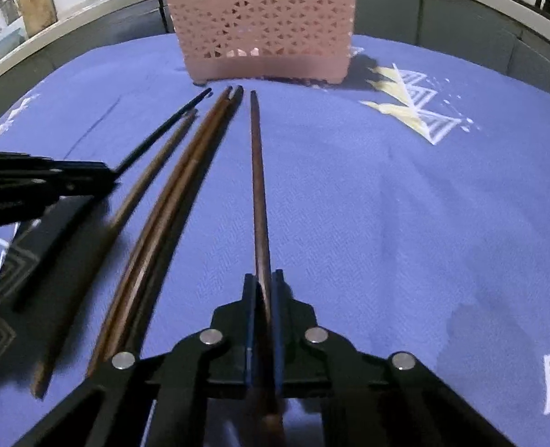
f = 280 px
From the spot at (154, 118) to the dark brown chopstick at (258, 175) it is 124 millimeters.
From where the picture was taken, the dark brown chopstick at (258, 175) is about 165 millimeters away.
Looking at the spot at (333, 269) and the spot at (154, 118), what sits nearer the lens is the spot at (333, 269).
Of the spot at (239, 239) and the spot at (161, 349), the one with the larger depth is the spot at (239, 239).
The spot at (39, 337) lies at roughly 117 millimeters from the camera.
